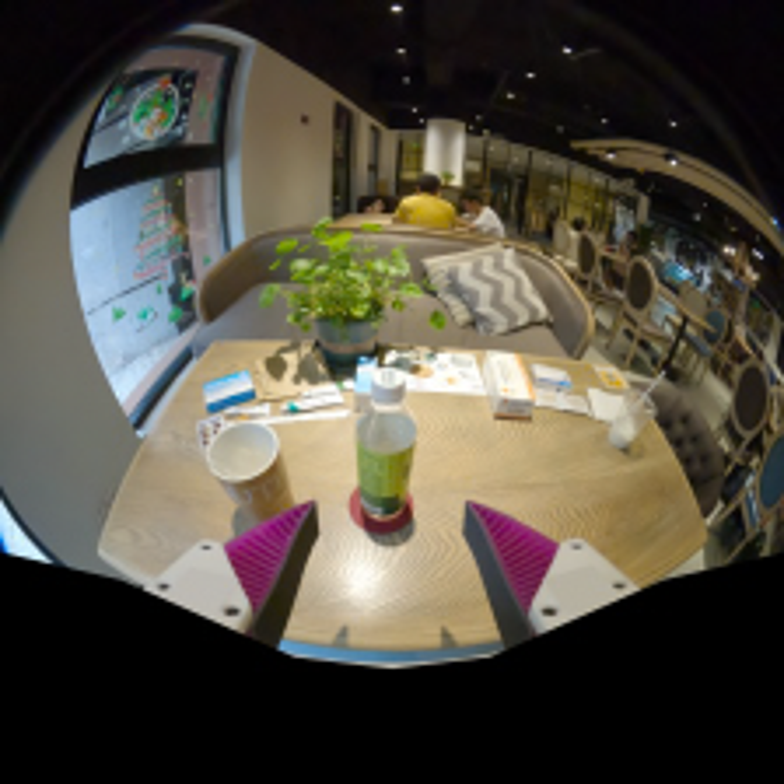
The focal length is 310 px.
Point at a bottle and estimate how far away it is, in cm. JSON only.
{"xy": [386, 432], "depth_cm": 28.8}
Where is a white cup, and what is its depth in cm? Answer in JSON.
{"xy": [635, 411], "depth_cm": 43.9}
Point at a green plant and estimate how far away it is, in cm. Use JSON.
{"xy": [351, 285], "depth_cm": 52.8}
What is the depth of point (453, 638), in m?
0.258
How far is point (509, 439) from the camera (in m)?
0.516
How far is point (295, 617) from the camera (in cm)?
26.9
